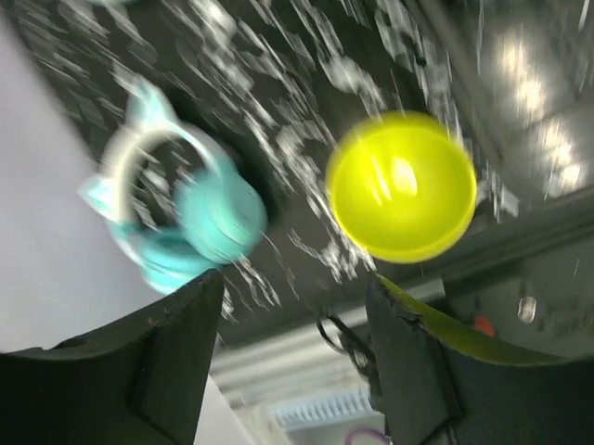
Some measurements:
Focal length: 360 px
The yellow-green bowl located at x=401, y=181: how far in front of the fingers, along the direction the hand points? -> I'd say 14.7 cm.
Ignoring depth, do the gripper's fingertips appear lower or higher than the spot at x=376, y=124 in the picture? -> In the picture, the gripper's fingertips appear lower than the spot at x=376, y=124.
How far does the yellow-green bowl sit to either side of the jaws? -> 8.8 cm right to line up with the yellow-green bowl.
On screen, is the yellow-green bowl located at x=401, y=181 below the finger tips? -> No.
